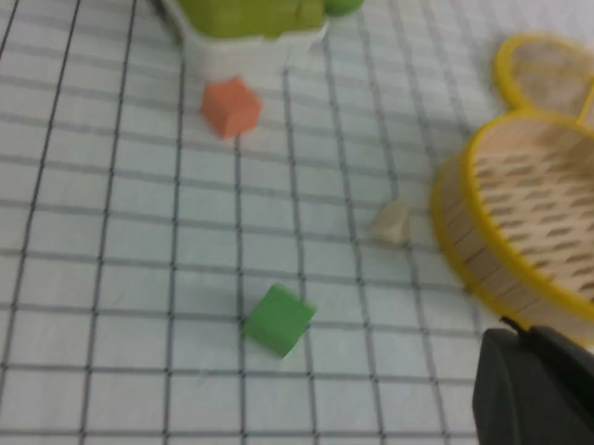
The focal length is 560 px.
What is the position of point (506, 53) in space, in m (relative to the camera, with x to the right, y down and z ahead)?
(0.261, -0.211, 0.701)

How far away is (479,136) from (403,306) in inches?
6.83

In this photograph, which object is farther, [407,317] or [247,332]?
[407,317]

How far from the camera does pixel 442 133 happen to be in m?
0.626

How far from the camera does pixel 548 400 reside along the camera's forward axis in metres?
0.085

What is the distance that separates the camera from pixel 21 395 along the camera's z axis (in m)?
0.336

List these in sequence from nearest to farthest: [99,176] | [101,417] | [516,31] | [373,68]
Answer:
[101,417]
[99,176]
[373,68]
[516,31]

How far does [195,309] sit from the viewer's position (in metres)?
0.403

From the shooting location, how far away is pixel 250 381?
1.259 feet

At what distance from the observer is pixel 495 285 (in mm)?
456

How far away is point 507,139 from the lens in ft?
1.819

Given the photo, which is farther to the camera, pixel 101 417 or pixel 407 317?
pixel 407 317

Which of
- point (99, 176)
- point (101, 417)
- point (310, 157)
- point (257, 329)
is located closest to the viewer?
point (101, 417)

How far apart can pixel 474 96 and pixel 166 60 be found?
37.1 cm

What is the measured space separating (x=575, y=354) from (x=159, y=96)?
0.479m

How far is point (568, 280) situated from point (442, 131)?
0.214m

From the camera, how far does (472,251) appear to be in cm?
46.5

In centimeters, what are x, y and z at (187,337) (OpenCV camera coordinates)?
(-7.6, 8.0, 38.8)

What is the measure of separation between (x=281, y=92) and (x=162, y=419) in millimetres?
349

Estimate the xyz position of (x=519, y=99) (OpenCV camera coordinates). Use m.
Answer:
(0.259, -0.144, 0.653)

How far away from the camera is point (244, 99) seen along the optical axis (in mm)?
505

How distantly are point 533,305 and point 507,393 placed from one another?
38.0 cm

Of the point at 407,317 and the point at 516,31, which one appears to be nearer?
the point at 407,317
